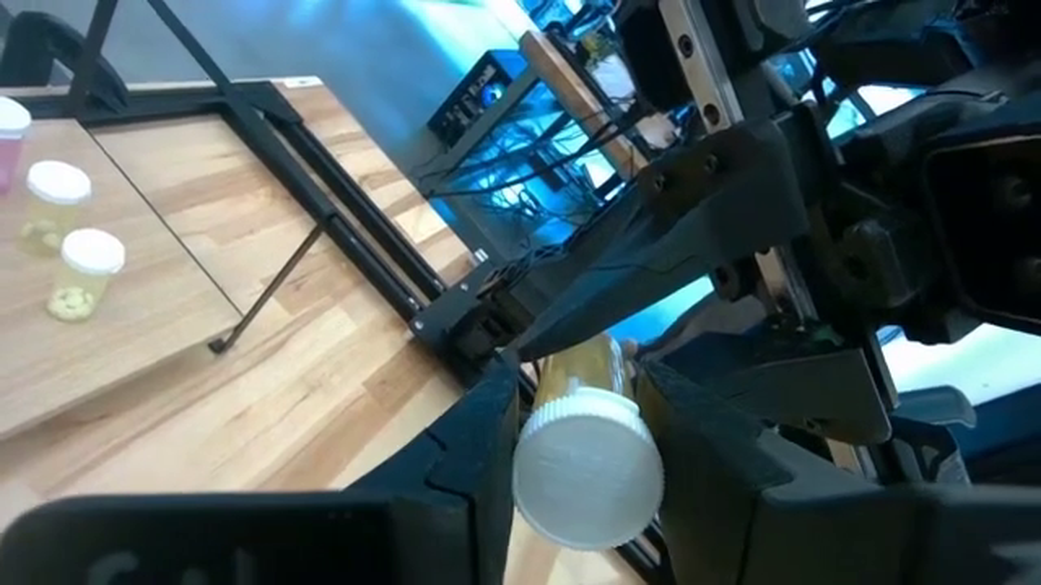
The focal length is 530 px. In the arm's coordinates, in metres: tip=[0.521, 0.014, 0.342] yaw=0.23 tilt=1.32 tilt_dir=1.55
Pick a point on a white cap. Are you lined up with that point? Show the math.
White cap: pixel (589, 472)
Going straight down, the gripper lands at: (574, 389)
Gap right in the image ≈ -0.004 m
Gap up in the image ≈ -0.024 m
Image right, in the arm's axes = (cos(yaw), sin(yaw)) = (cos(0.23), sin(0.23)) = (0.974, 0.228)
Image up, in the arm's axes = (-sin(yaw), cos(yaw)) = (-0.228, 0.974)
Move = gap right · image right + gap up · image up = -0.004 · (0.974, 0.228) + (-0.024) · (-0.228, 0.974) = (0.002, -0.024) m
Target = tip + move = (0.521, 0.014) + (0.002, -0.024) = (0.523, -0.010) m
Distance to move = √(0.002² + (-0.024)²) = 0.024 m
Lined up (within 0.02 m)? 0.024 ≥ 0.02, so no
